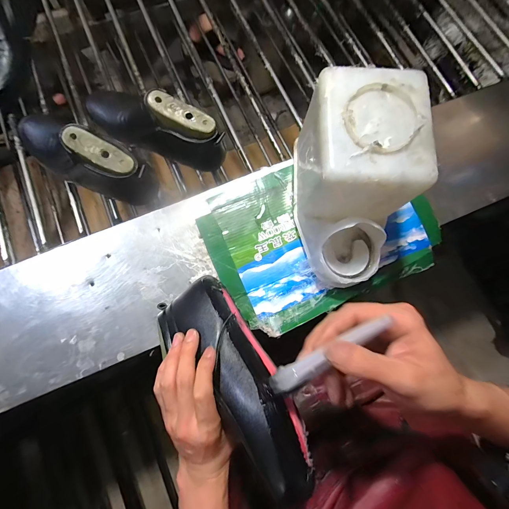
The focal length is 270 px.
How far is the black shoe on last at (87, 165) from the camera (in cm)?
46.6
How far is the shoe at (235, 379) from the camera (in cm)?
31.8
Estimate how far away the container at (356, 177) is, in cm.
37.3
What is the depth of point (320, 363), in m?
0.237
